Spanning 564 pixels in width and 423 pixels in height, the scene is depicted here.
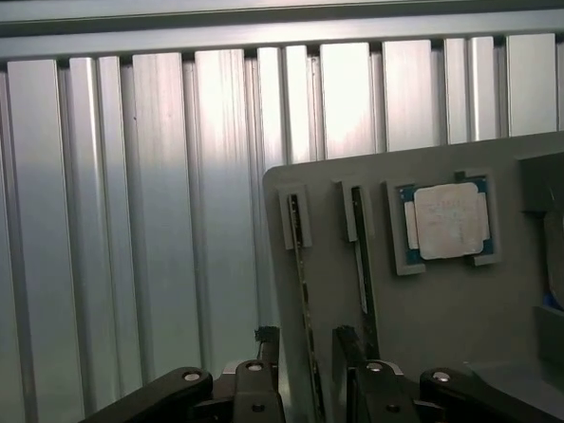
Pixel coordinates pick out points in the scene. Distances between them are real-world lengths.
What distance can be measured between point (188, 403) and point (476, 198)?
0.196 m

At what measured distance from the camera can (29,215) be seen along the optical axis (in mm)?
240

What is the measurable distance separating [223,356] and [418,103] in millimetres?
206

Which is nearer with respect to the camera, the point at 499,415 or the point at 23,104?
the point at 499,415

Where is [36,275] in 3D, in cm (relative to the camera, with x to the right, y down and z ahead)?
(-16.1, 4.2, 24.1)

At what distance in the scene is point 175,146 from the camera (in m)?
0.239

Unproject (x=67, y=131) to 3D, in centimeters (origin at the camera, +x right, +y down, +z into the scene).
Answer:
(-13.8, -5.2, 24.0)

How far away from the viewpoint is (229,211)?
24.0 centimetres

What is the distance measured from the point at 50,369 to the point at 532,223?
32.5 cm

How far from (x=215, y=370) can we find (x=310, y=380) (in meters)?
0.065

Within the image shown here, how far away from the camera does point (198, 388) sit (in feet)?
0.308

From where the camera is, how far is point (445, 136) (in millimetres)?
240

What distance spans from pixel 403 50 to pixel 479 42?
5.0 cm

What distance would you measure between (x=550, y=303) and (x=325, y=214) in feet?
0.491

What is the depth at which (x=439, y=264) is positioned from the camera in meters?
0.230

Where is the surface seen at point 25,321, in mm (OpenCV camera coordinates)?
(-169, 73, 242)

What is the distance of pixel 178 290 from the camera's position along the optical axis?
24.1cm

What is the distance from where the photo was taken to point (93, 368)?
0.243m

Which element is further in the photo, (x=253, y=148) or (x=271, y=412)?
(x=253, y=148)

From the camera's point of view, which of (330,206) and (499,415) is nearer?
(499,415)

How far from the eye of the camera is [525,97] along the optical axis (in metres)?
0.239
